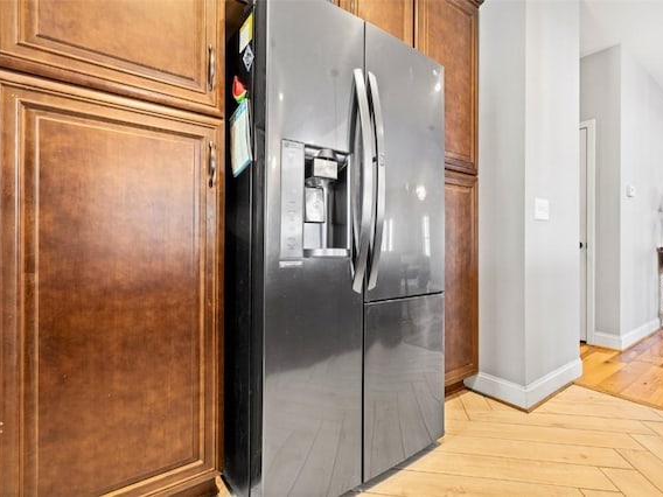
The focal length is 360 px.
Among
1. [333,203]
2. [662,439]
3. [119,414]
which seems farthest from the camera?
[662,439]

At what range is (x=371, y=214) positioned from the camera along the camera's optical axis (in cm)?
122

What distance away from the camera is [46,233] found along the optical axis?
926 mm

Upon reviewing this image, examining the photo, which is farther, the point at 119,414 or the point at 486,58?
the point at 486,58

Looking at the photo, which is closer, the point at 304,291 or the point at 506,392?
the point at 304,291

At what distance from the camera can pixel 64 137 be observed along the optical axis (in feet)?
3.11

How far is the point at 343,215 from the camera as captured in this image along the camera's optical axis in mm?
1254

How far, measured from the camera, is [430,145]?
1.50 meters

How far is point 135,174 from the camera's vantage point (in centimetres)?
105

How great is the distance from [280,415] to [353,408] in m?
0.27

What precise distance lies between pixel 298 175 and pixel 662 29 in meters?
3.52

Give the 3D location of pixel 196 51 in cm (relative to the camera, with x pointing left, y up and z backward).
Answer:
(43, 63, -116)

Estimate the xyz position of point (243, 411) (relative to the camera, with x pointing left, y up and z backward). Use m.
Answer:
(0.28, -0.52, -1.16)

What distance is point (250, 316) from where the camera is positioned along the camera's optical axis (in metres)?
1.13

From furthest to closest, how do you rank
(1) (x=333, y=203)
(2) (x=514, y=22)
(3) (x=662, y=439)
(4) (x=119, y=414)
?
(2) (x=514, y=22) → (3) (x=662, y=439) → (1) (x=333, y=203) → (4) (x=119, y=414)

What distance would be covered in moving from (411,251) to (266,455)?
85 cm

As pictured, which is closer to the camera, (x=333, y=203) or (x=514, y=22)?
(x=333, y=203)

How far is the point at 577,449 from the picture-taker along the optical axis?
157 cm

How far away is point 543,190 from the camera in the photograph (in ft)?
6.77

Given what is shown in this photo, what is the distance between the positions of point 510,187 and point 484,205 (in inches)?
6.9

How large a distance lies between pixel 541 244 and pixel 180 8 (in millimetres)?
2023

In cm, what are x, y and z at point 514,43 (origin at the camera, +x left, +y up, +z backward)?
(-100, 112, -198)

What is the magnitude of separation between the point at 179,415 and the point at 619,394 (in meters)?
2.38
